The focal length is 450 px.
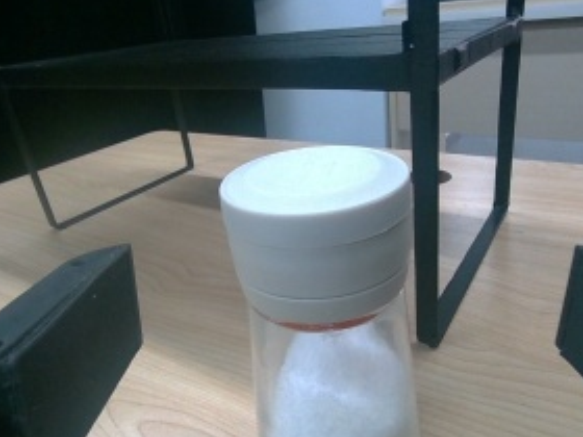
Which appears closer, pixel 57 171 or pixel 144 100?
pixel 57 171

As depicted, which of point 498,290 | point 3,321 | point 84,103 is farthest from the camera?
point 84,103

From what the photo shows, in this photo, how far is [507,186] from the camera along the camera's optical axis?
398 mm

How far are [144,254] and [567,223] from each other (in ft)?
1.209

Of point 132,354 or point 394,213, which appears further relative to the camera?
point 394,213

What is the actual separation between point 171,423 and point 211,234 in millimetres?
217

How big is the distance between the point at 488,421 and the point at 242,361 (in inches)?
5.45

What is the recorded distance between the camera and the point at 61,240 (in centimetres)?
45.7

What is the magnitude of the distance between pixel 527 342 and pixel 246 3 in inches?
58.70

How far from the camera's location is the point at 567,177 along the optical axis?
1.515ft

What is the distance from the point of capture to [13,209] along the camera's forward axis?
559 mm

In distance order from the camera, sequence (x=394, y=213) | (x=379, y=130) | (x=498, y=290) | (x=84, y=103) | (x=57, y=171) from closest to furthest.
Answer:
(x=394, y=213)
(x=498, y=290)
(x=57, y=171)
(x=84, y=103)
(x=379, y=130)

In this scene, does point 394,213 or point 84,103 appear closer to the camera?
point 394,213

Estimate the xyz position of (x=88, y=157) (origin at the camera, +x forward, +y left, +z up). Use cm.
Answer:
(74.9, 32.9, 10.0)

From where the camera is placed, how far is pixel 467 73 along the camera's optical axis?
1443 millimetres

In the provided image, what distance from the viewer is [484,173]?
508 mm

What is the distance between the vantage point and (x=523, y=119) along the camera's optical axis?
1.412 metres

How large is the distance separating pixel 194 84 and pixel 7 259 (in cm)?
28.4

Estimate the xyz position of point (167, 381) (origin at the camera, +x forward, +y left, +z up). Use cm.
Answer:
(26.3, 7.2, -9.5)

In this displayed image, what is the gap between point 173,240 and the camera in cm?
43.0

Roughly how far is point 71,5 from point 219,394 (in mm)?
1538

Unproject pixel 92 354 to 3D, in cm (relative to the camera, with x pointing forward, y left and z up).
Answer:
(7.7, 3.4, -2.3)

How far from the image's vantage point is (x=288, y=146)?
2.232 feet
